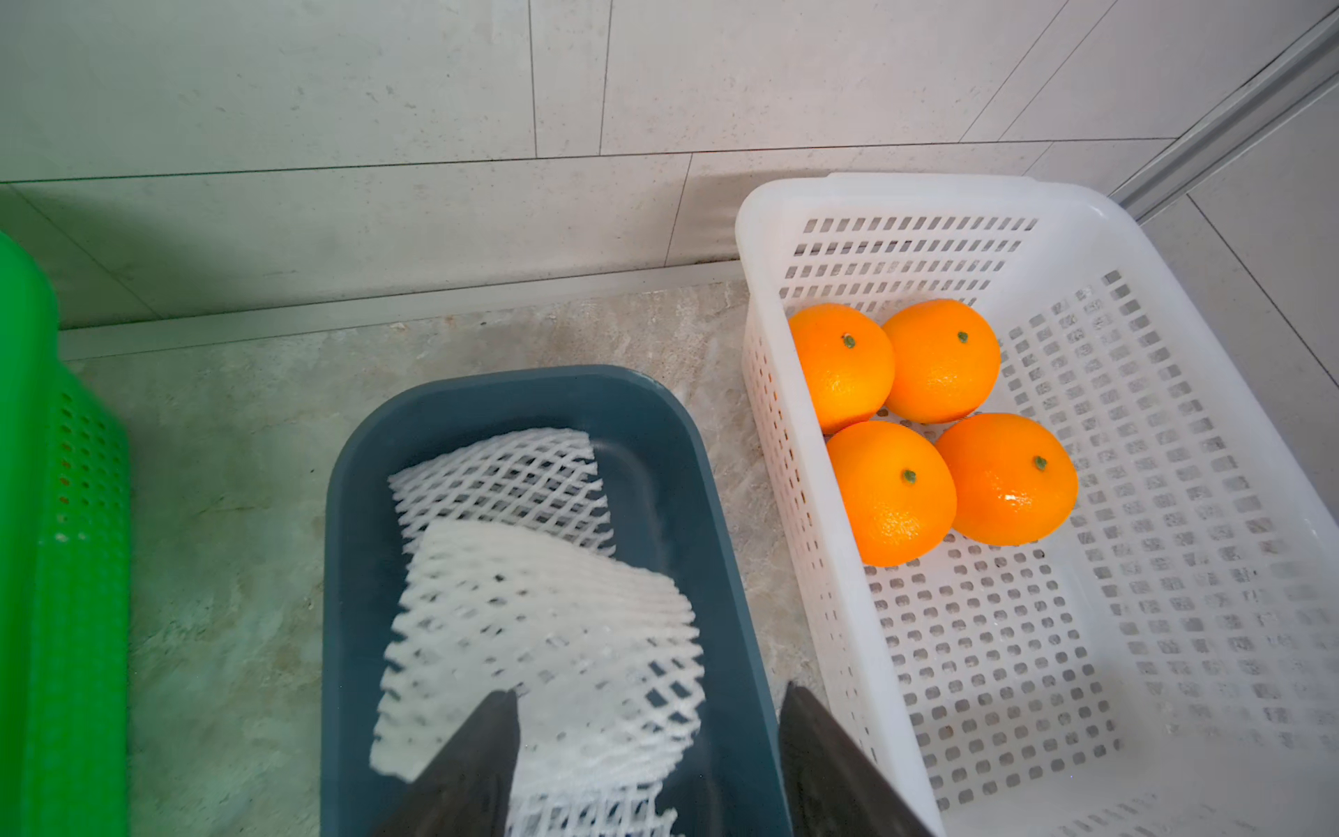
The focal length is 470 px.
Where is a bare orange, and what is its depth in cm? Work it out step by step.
Pixel: (844, 347)
Edge pixels: (830, 303), (865, 419)
Span in the image = sqrt((865 - 830)**2 + (419 - 303)**2) = 121 px
Actual span ~ 6.8 cm
Depth = focal length * actual span / span in the image = 470 * 6.8 / 121 = 26.4 cm
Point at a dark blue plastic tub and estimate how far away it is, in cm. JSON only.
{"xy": [722, 789], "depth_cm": 22.4}
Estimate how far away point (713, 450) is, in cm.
29.4
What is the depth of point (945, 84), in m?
0.290
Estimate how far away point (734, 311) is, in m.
0.335
